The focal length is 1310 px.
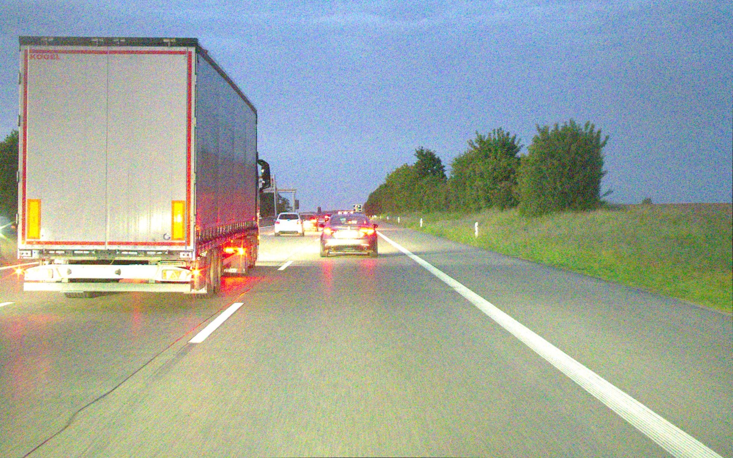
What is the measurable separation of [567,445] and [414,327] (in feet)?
27.7

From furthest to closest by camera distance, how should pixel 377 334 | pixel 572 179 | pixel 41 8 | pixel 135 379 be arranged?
pixel 572 179
pixel 41 8
pixel 377 334
pixel 135 379

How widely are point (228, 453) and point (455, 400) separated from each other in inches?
104

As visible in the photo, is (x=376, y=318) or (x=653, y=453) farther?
(x=376, y=318)

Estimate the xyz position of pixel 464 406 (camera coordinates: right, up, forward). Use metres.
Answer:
(0.79, -1.41, 10.23)

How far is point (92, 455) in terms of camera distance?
809 cm

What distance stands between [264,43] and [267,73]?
1.33 feet

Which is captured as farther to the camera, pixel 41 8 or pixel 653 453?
pixel 41 8

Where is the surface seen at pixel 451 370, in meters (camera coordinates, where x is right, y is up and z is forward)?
(0.83, -1.38, 12.43)

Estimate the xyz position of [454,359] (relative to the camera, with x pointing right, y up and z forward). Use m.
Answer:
(0.92, -1.36, 13.26)

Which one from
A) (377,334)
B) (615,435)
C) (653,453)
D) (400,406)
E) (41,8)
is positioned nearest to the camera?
(653,453)

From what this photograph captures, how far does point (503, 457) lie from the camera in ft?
26.6

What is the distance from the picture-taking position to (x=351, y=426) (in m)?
9.31

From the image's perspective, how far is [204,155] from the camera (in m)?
18.5

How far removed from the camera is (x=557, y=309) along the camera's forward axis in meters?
19.9

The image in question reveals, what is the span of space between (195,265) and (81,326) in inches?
68.5

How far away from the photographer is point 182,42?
17.5 m

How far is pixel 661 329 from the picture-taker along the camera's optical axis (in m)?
16.8

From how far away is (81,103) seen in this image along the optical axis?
17.4 meters

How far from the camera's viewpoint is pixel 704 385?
37.6 ft

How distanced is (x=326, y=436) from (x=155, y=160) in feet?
30.6

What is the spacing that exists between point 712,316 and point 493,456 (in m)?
11.3

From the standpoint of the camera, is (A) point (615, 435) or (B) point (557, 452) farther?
(A) point (615, 435)
